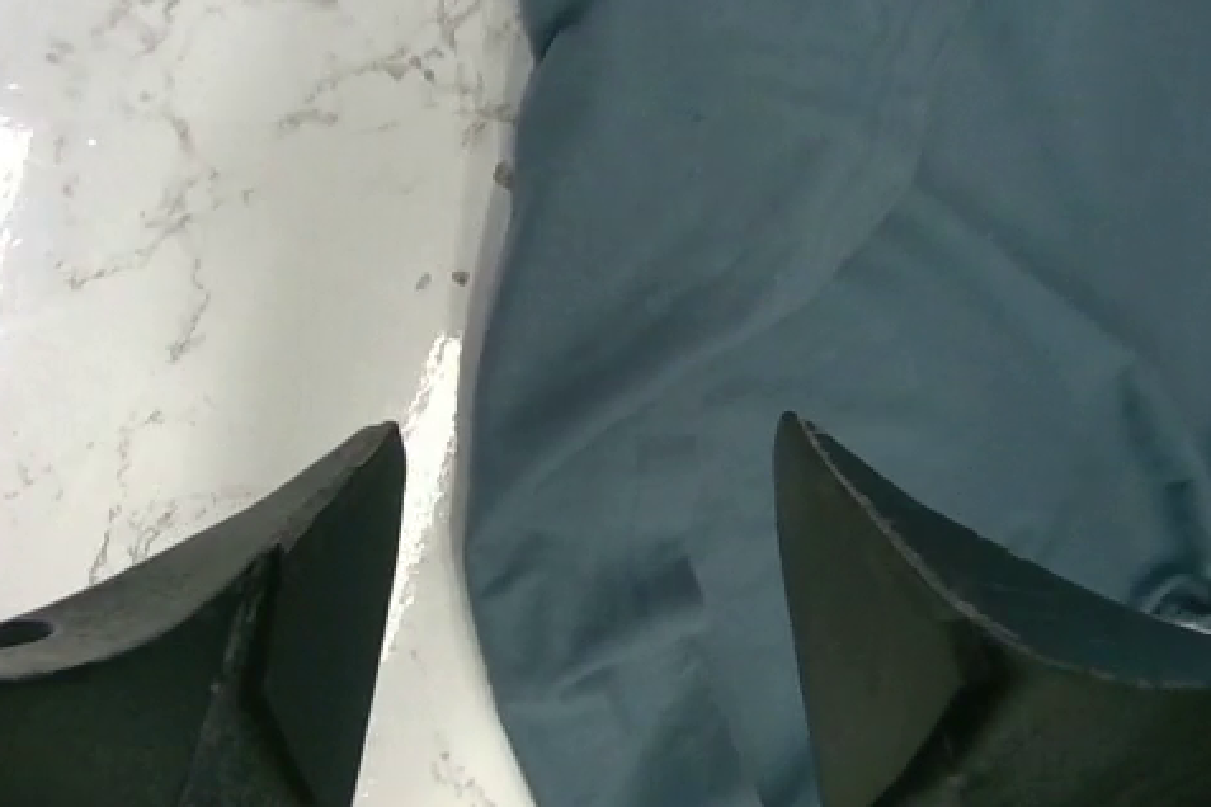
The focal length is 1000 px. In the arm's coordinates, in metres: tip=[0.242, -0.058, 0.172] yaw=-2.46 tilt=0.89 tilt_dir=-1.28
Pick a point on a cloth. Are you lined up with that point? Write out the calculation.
Cloth: pixel (963, 34)
Going straight down, the gripper lands at: (362, 348)
Gap right in the picture ≈ 0.225 m
Gap up in the picture ≈ 0.109 m
Picture right, in the arm's axes = (cos(yaw), sin(yaw)) = (cos(-2.46), sin(-2.46)) = (-0.777, -0.630)
Picture up, in the arm's axes = (-sin(yaw), cos(yaw)) = (0.630, -0.777)
Move = gap right × picture right + gap up × picture up = 0.225 × (-0.777, -0.630) + 0.109 × (0.630, -0.777) = (-0.106, -0.226) m
New position = tip + move = (0.242, -0.058) + (-0.106, -0.226) = (0.136, -0.284) m
Distance to move = √((-0.106)² + (-0.226)²) = 0.250 m
Lined up (within 0.02 m)? 0.250 ≥ 0.02, so no
